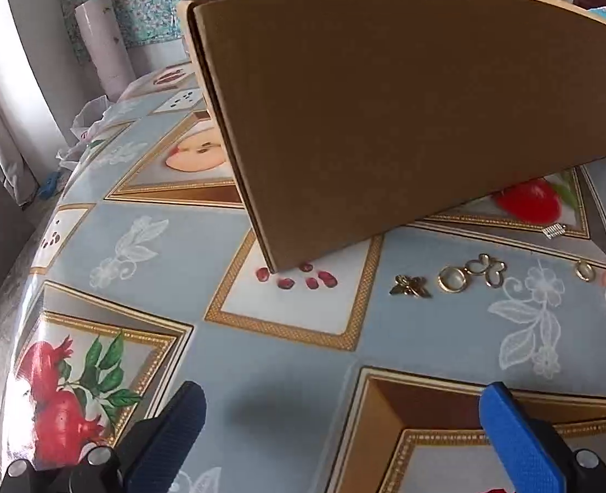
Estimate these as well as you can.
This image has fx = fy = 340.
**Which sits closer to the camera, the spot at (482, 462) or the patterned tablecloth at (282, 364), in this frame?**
The spot at (482, 462)

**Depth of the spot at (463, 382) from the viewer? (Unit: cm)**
~10.0 centimeters

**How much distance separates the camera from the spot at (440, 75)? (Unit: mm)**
~97 millimeters

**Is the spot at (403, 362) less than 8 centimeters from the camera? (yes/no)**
No

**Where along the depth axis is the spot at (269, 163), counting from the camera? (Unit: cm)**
~10.4 centimeters

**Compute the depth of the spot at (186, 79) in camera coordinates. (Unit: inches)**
~14.9 inches

